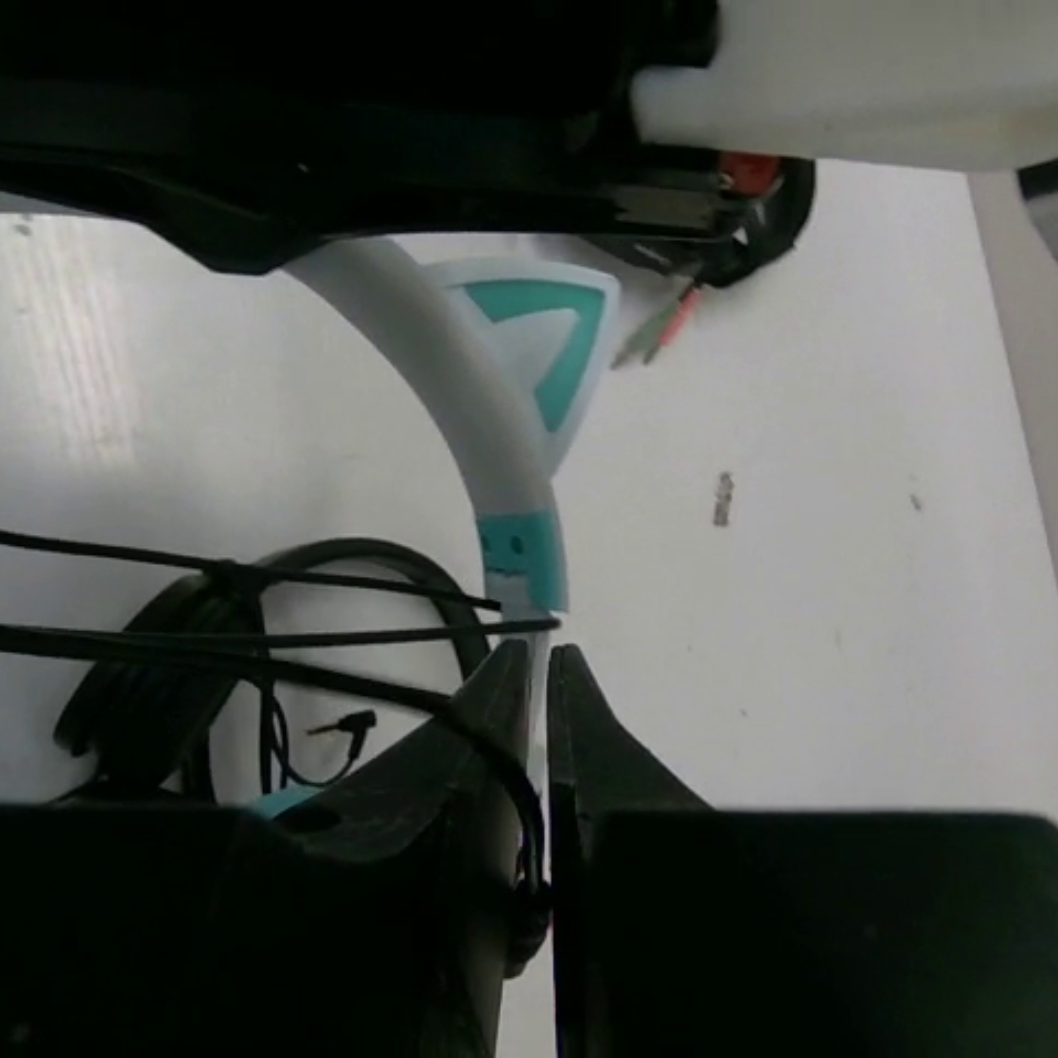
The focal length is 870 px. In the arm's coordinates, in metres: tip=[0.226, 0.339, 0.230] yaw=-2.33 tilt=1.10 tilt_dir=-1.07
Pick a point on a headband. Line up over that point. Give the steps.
Headband: pixel (477, 419)
Where the gripper would land: (270, 639)
Gap right in the image ≈ 0.006 m
Gap up in the image ≈ 0.048 m
Image right, in the arm's axes = (cos(yaw), sin(yaw)) = (cos(-2.33), sin(-2.33)) = (-0.688, -0.725)
Image up, in the arm's axes = (-sin(yaw), cos(yaw)) = (0.725, -0.688)
Move = gap right × image right + gap up × image up = 0.006 × (-0.688, -0.725) + 0.048 × (0.725, -0.688) = (0.031, -0.037) m
Target = tip + move = (0.226, 0.339) + (0.031, -0.037) = (0.257, 0.302) m
Distance to move = √(0.031² + (-0.037)²) = 0.048 m
Lined up already (within 0.02 m)? 0.048 ≥ 0.02, so no
